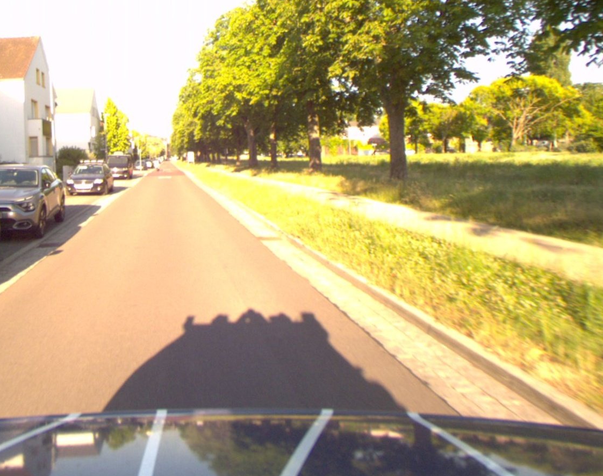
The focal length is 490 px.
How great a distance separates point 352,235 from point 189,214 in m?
6.03

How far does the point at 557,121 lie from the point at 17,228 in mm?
70332

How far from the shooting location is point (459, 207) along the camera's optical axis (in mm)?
12142

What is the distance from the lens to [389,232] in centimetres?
945

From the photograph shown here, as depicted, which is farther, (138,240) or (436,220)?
(436,220)

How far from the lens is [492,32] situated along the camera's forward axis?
672 inches

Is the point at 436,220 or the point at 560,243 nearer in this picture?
the point at 560,243

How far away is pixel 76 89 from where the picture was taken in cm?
5913

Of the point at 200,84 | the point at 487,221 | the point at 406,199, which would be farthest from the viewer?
the point at 200,84

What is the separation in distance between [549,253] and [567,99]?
204 ft

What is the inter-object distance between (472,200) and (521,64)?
6481 millimetres

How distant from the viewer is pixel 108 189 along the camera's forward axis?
20.4 m

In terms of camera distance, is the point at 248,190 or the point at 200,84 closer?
the point at 248,190

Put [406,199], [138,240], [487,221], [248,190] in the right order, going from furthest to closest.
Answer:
[248,190] > [406,199] > [487,221] > [138,240]

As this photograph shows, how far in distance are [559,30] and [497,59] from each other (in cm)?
844

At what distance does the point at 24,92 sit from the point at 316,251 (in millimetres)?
30571

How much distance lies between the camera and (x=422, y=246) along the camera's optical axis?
838 centimetres

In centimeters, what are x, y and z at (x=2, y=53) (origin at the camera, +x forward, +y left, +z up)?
(3117, 2243, 1367)

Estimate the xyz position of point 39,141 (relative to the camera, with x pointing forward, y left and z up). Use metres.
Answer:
(31.35, 18.91, 6.69)

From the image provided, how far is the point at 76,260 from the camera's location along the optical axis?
7979mm

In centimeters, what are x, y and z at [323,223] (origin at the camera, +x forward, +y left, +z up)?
(1078, -30, 33)

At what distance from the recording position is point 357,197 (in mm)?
16280

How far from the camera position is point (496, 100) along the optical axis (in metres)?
62.3
